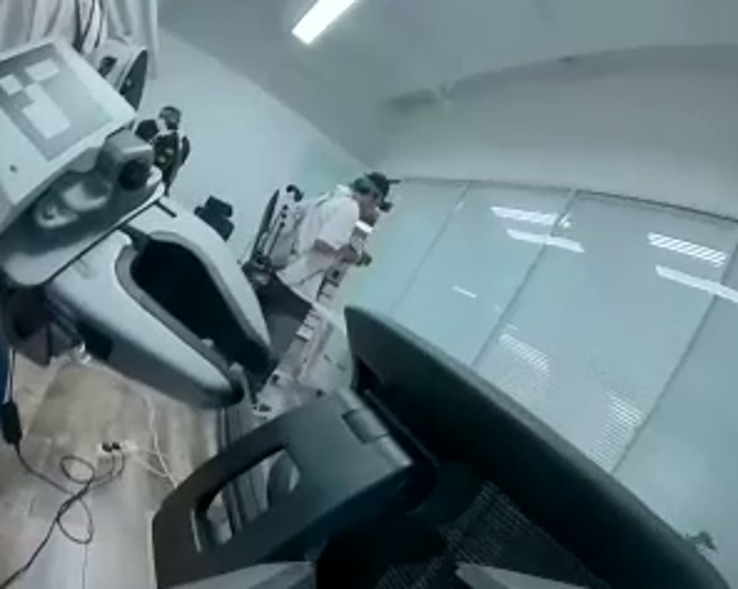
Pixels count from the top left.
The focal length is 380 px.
- Which is at less depth: the spot at (679, 228) or the spot at (320, 123)?
= spot at (679, 228)
- Compare the depth of the spot at (629, 457) and the spot at (467, 330). Which is farther?
= spot at (467, 330)
- Tell me the distance from the viewpoint to the spot at (180, 455). Measure in m. Just the number.
= 1.7
- I want to know how far the spot at (225, 270) is from the camera. Measure in m. Just the number.
= 0.2
- Give me the range from the camera to the spot at (497, 203). Measure in m. Just the number.
= 3.2
- Report the point-to-point distance between the spot at (629, 457) and the spot at (467, 330). Measure in m. Just the number.
= 1.5
